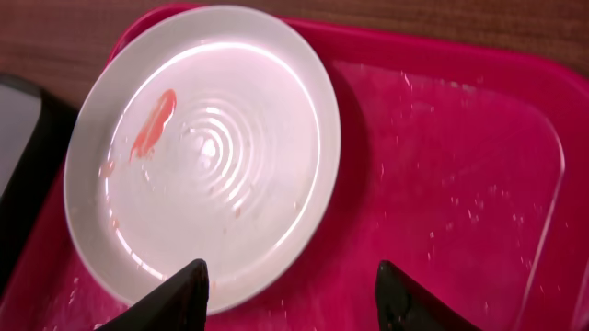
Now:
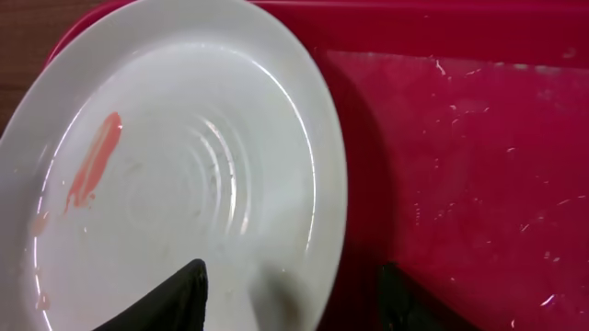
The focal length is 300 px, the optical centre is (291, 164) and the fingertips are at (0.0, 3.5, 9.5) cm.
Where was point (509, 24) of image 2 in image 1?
[446, 58]
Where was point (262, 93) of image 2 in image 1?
[287, 87]
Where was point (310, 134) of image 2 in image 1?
[319, 120]
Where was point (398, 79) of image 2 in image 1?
[379, 85]
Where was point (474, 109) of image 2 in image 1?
[424, 109]
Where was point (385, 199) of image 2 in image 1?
[362, 163]
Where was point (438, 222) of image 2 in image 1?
[394, 177]
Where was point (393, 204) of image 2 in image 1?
[367, 165]
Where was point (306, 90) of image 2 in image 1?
[318, 89]
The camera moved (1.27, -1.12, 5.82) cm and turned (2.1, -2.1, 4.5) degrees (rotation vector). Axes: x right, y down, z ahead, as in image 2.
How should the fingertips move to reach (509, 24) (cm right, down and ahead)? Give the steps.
In image 1: (446, 58)
Lens distortion: small
Corrected for the turn = (446, 58) rotated by (-2.1, 2.1, -4.5) degrees = (450, 56)
Disparity in x = 450 − 509 = -59 px
Pixels from centre = 450 − 291 = 159 px
Depth = (focal length × move right − pixels from centre × move ahead) ÷ disparity = (300 × 1.27 − 159 × 5.82) ÷ (-59) = (381 − 925.38) ÷ (-59) = -544.38 ÷ (-59) = 9.2 cm
Right of the camera = (x − centre x) × depth ÷ focal length = (509 − 291) × 9.2 ÷ 300 = 6.7 cm
Down from the camera = (y − centre y) × depth ÷ focal length = (24 − 164) × 9.2 ÷ 300 = -4.3 cm
Offset = (right, down, depth) − fingertips = (6.7, -4.3, 9.2) − (0.0, 3.5, 9.5) = (6.7, -7.8, -0.3) cm
Between the fingers? no
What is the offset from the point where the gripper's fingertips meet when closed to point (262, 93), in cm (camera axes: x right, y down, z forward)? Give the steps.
In image 1: (287, 87)
Lens distortion: small
Corrected for the turn = (287, 87) rotated by (-2.1, 2.1, -4.5) degrees = (292, 99)
Disparity in x = 292 − 262 = 30 px
Pixels from centre = 292 − 291 = 1 px
Depth = (focal length × move right − pixels from centre × move ahead) ÷ disparity = (300 × 1.27 − 1 × 5.82) ÷ 30 = (381 − 5.82) ÷ 30 = 375.18 ÷ 30 = 12.5 cm
Right of the camera = (x − centre x) × depth ÷ focal length = (262 − 291) × 12.5 ÷ 300 = -1.2 cm
Down from the camera = (y − centre y) × depth ÷ focal length = (93 − 164) × 12.5 ÷ 300 = -3.0 cm
Offset = (right, down, depth) − fingertips = (-1.2, -3.0, 12.5) − (0.0, 3.5, 9.5) = (-1.2, -6.5, 3.0) cm
Between the fingers? no
